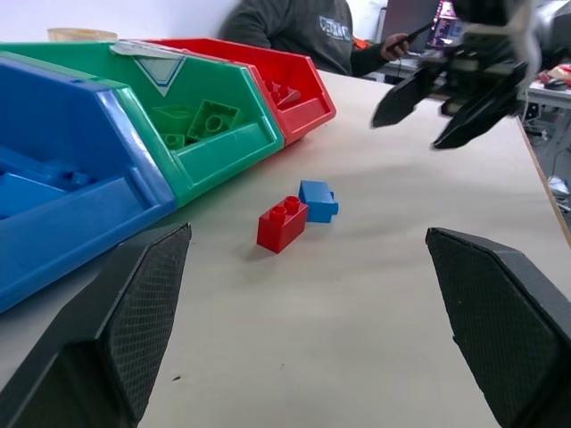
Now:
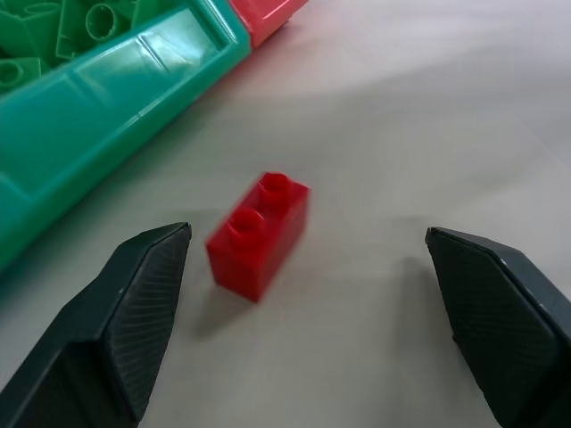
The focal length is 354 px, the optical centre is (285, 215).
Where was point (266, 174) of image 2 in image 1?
[288, 196]
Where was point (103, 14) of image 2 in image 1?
[215, 120]
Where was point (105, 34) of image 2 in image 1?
[215, 129]
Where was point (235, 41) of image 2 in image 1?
[277, 140]
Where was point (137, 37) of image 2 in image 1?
[235, 129]
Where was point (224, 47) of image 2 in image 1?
[271, 142]
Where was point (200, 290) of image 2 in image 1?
[248, 246]
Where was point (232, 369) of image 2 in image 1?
[263, 275]
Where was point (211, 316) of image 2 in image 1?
[253, 256]
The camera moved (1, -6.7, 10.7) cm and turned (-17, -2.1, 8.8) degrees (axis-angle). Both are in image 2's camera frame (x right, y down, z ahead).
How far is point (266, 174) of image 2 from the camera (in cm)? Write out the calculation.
Match in image 1: (288, 196)
Lens distortion: small
With the camera's turn undone = (288, 196) rotated by (17, 2.1, -8.8) degrees = (290, 85)
Disparity in y = 85 - 174 = -89 px
Pixels from centre = 85 - 215 = -130 px
Depth = (focal length * move down - pixels from centre * move ahead) / disparity = (354 * (-6.7) - (-130) * 10.7) / (-89) = (-2371.8 - (-1391)) / (-89) = -980.8 / (-89) = 11.0 cm
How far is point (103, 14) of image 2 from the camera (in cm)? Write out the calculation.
Match in image 1: (215, 120)
Lens distortion: small
With the camera's turn undone = (215, 120) rotated by (17, 2.1, -8.8) degrees = (196, 9)
Disparity in x = 196 - 103 = 93 px
Pixels from centre = 196 - 285 = -89 px
Depth = (focal length * move right - pixels from centre * move ahead) / disparity = (354 * 1 - (-89) * 10.7) / 93 = (354 - (-952.3)) / 93 = 1306.3 / 93 = 14.0 cm
